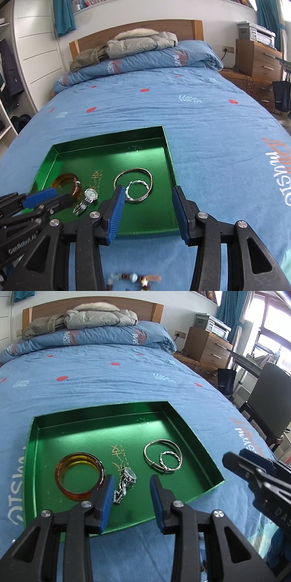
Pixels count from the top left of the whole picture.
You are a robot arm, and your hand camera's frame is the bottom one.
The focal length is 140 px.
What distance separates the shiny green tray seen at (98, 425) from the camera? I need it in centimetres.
25.8 centimetres from the camera.
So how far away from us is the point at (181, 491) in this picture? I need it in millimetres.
The point at (181, 491) sits about 203 millimetres away.
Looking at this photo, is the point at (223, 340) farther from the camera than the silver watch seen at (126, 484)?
yes
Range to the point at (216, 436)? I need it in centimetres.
Roughly 32.9 centimetres from the viewpoint.
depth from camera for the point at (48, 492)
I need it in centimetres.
Close to 14.9 centimetres.
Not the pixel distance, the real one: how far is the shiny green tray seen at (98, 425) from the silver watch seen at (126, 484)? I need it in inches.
About 5.2 inches, straight-line.
